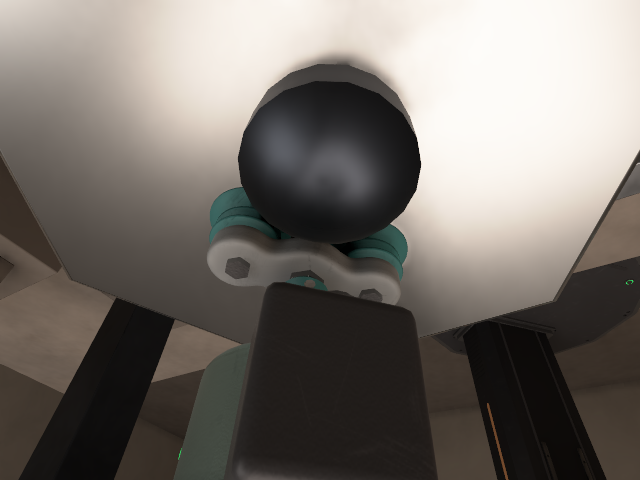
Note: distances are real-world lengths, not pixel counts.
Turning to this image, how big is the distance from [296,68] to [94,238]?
11.1cm

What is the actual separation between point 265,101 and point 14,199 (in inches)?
17.02

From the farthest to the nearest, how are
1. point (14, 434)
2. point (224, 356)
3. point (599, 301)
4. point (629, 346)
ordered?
1. point (14, 434)
2. point (629, 346)
3. point (599, 301)
4. point (224, 356)

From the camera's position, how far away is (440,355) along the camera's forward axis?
1.711 meters

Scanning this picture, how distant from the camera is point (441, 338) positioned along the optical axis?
1163 mm

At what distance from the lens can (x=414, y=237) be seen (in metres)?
0.154

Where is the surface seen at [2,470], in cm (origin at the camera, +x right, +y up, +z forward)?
(-141.7, -102.8, 173.8)

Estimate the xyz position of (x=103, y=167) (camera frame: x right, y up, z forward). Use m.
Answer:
(-0.078, 0.026, 0.141)

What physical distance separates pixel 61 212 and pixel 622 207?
52.3 cm

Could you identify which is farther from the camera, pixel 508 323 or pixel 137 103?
pixel 508 323

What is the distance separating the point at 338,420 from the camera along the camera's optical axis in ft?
0.199

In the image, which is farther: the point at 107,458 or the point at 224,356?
the point at 107,458

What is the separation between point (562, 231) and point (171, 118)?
5.81 inches

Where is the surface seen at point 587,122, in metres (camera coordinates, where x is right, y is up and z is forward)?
(0.084, 0.037, 0.122)

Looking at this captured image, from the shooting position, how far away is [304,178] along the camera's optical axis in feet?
0.352

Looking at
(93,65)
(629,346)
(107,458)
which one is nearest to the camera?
(93,65)

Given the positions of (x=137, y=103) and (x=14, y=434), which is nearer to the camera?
(x=137, y=103)

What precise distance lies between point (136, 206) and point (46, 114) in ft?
0.135

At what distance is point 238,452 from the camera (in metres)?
0.055

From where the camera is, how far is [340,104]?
0.102m

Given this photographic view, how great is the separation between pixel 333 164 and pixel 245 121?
0.040 m

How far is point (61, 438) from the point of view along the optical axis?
1.242 feet

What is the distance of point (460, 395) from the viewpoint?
1964mm
